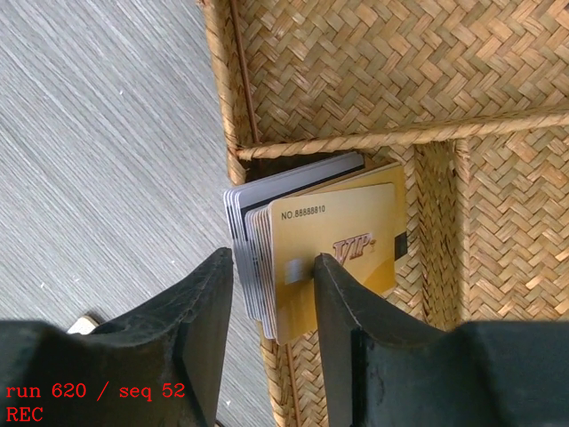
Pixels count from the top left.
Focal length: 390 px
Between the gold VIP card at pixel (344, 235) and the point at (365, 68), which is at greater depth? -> The point at (365, 68)
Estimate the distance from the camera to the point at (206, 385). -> 9.8 centimetres
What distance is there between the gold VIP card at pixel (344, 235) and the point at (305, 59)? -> 9.4 centimetres
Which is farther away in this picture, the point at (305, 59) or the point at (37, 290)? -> The point at (37, 290)
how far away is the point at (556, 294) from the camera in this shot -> 21.2 centimetres
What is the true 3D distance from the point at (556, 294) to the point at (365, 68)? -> 16.1 centimetres
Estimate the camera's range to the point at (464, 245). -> 20.5 centimetres
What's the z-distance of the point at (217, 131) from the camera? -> 20.5 centimetres
